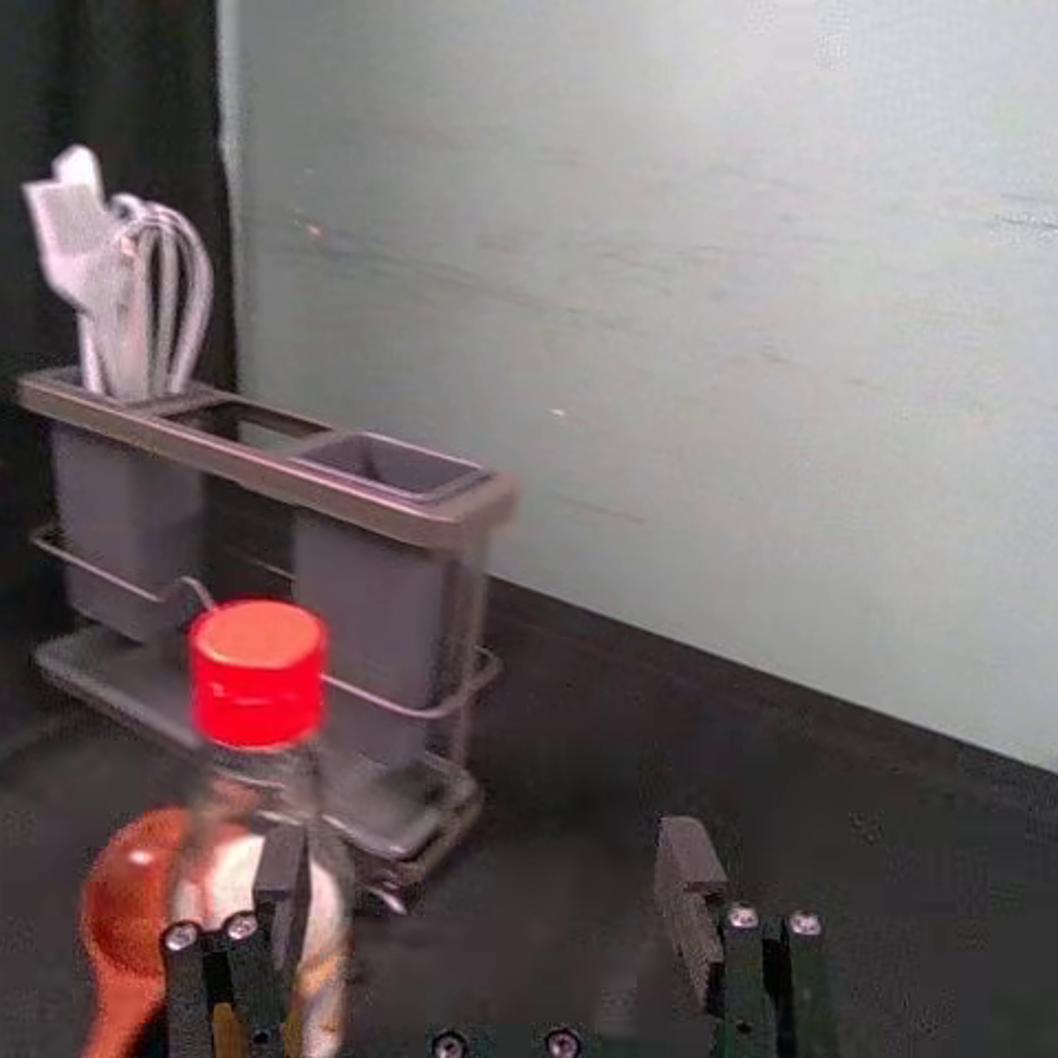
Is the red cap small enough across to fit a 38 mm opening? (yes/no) yes
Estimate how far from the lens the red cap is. 187 mm
